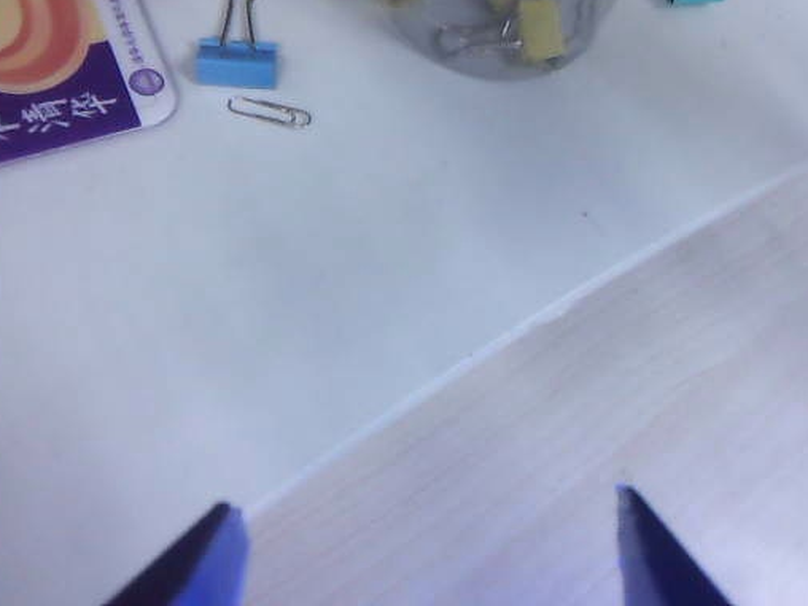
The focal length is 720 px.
How far in front of the end effector tip, along its axis, is the paper clip?
A. 7 in B. 5 in
Answer:
A.
If you want to line up with the card, is it a left or a right move?
A. left B. right
Answer:
A.
From the wrist camera, does the paper clip show up left or right of the gripper?
A. left B. right
Answer:
A.
Please estimate how far the card lies ahead of the gripper tips along its pointing axis.
A. 10 in B. 7 in C. 5 in
Answer:
B.
